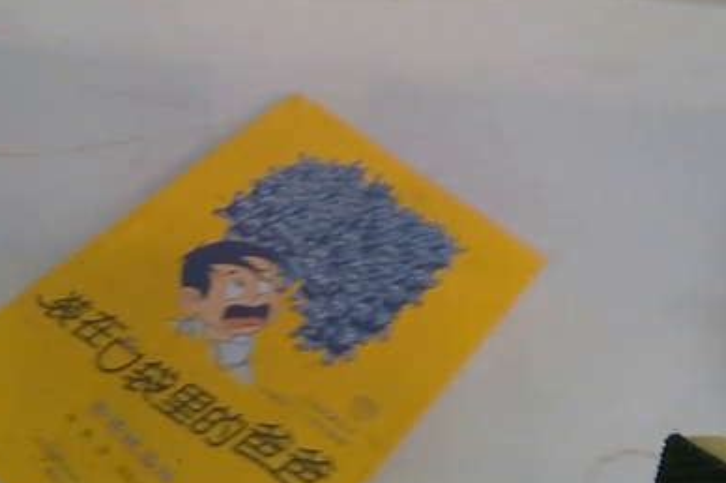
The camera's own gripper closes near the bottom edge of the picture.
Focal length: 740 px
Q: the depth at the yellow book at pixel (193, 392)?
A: 0.266 m.
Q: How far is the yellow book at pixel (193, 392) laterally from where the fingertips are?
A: 0.035 m left.
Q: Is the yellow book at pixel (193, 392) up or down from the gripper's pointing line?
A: Down.
